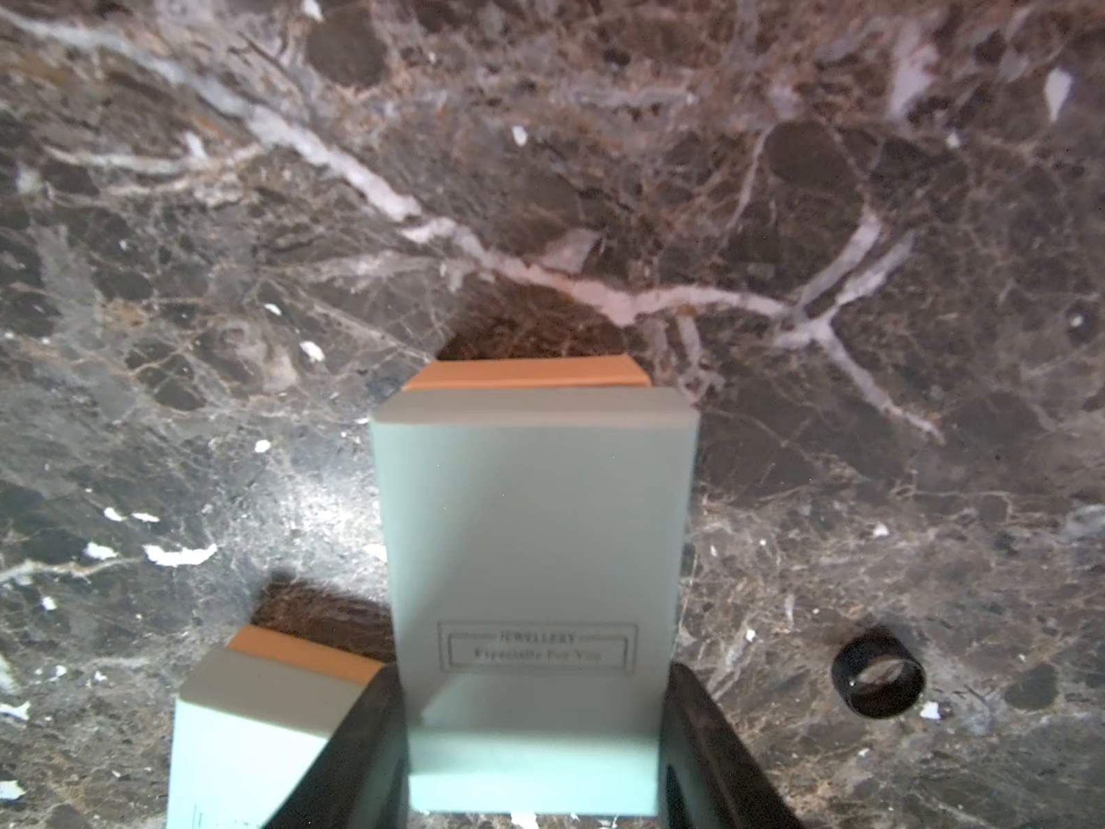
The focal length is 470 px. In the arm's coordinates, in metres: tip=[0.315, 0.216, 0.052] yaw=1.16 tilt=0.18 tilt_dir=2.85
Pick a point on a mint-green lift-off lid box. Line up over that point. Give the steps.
Mint-green lift-off lid box: at (536, 485)
Spot straight below the gripper: (529, 691)
Gap right in the picture ≈ 0.001 m
Gap up in the picture ≈ 0.046 m
Picture right, in the arm's axes = (cos(yaw), sin(yaw)) = (cos(1.16), sin(1.16)) = (0.399, 0.917)
Picture up, in the arm's axes = (-sin(yaw), cos(yaw)) = (-0.917, 0.399)
Move = gap right × picture right + gap up × picture up = 0.001 × (0.399, 0.917) + 0.046 × (-0.917, 0.399) = (-0.042, 0.019) m
New position = tip + move = (0.315, 0.216) + (-0.042, 0.019) = (0.273, 0.235) m
Length of the move = √((-0.042)² + 0.019²) = 0.046 m
Lined up already (within 0.02 m)? 0.046 ≥ 0.02, so no
